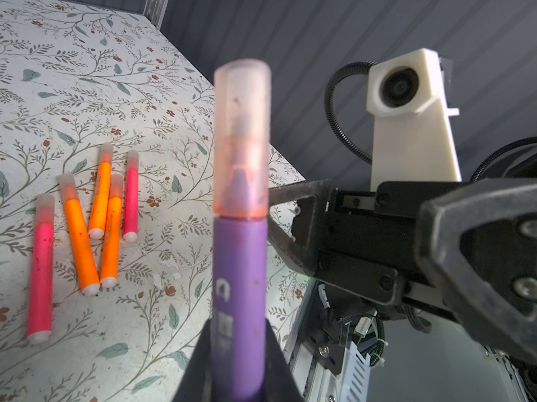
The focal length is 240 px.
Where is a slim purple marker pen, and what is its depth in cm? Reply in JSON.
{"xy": [243, 78], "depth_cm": 5.6}
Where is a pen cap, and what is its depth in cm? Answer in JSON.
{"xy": [65, 179], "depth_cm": 27.6}
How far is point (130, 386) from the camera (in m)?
0.211
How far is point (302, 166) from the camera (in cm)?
66.3
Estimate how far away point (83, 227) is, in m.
0.255
